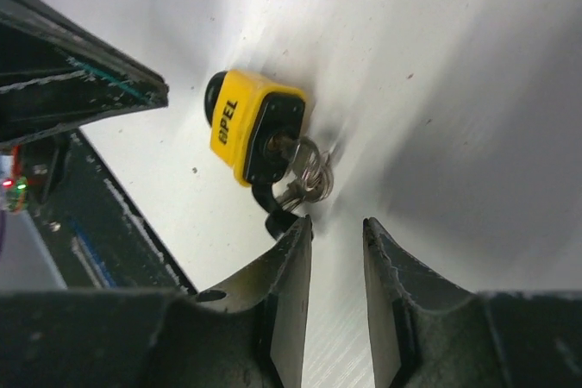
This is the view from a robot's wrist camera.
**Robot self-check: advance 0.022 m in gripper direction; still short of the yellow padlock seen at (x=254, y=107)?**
Yep

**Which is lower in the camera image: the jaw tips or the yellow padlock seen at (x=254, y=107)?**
The jaw tips

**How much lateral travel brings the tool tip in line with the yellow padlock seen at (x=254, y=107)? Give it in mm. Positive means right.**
-35

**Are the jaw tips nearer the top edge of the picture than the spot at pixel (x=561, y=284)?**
Yep

